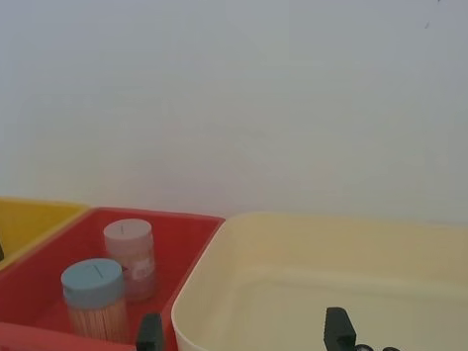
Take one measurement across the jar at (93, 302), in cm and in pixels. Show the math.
True span ≈ 4.4 cm
Opposite edges: (67, 305), (124, 299)
Span in the image = √((124 − 67)² + (305 − 299)²) = 57 px
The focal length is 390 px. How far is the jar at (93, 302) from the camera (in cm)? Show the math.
Depth = focal length × true span / span in the image = 390 × 4.4 / 57 = 30.1 cm
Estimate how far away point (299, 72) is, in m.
0.400
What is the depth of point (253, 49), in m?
0.402
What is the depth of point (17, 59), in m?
0.493
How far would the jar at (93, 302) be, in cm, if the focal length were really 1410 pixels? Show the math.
Depth = focal length × true span / span in the image = 1410 × 4.4 / 57 = 108.8 cm
